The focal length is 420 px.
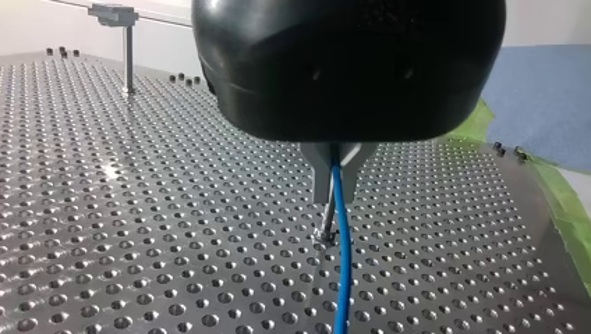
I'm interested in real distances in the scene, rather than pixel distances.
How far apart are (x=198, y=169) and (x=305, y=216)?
12.1 cm

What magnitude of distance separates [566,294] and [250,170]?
0.291 m

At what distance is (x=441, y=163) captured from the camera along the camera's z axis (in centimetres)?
55.1

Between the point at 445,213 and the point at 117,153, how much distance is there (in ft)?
1.067

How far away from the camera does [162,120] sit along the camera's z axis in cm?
52.2

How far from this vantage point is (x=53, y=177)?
1.156 ft

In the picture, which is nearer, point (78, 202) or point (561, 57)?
point (78, 202)

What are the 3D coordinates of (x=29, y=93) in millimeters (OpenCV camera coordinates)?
(-338, -108, 531)

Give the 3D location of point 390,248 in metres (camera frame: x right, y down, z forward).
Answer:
(0.072, 0.055, 0.339)

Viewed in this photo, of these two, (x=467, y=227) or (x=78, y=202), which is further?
(x=467, y=227)

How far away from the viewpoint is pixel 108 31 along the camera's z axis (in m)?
1.229

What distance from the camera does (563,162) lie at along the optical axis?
72.9cm

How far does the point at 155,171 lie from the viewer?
391 millimetres

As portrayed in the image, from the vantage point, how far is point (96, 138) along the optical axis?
1.438 ft

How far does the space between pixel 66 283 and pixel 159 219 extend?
3.56 inches

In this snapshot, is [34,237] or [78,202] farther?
[78,202]

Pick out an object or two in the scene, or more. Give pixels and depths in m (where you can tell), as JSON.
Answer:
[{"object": "thin post", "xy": [325, 226], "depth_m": 0.332}, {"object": "blue cable", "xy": [346, 265]}]

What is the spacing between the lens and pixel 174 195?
0.357m
